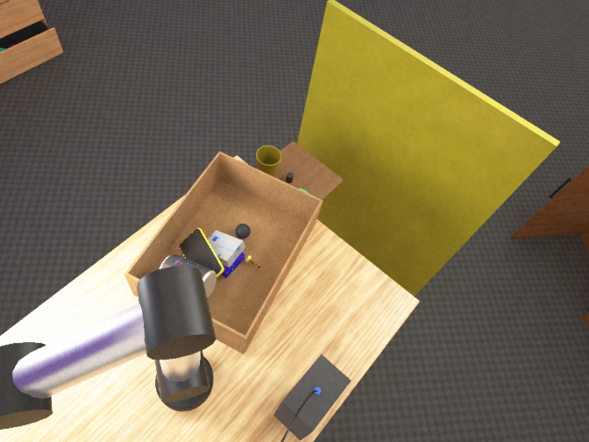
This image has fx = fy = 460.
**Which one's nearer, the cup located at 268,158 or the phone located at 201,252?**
phone

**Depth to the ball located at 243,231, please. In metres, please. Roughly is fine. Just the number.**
1.2

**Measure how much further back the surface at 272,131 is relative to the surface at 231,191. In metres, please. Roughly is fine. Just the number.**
1.1

